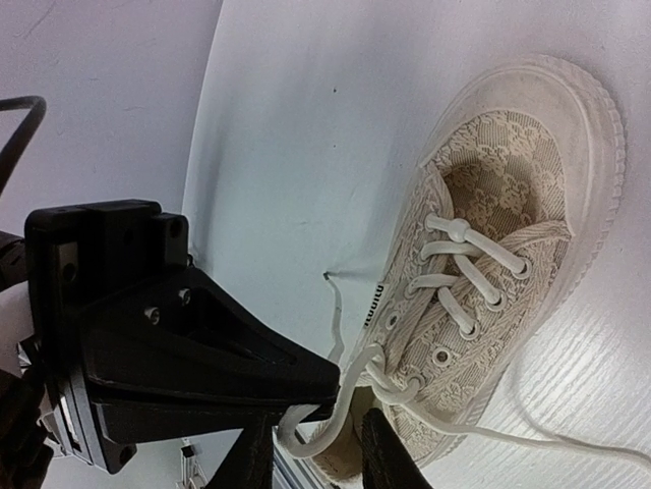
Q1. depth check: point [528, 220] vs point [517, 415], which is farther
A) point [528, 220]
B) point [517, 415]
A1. B

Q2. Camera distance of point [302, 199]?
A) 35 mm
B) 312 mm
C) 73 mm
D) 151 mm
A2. B

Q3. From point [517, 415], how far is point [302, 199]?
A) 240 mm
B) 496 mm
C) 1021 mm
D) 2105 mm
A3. A

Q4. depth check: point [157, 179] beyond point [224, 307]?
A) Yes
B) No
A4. A

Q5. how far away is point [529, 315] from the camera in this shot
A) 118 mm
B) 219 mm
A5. A

